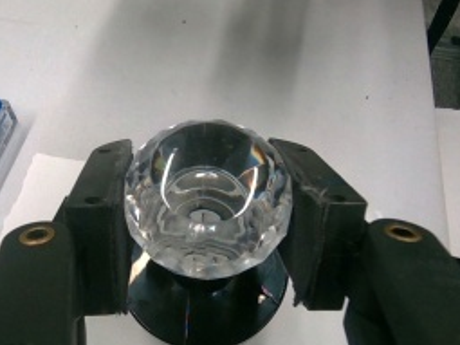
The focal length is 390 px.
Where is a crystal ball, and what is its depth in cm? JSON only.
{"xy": [208, 195], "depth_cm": 8.6}
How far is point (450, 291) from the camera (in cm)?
6.1
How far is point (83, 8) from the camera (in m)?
0.22
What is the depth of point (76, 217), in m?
0.08
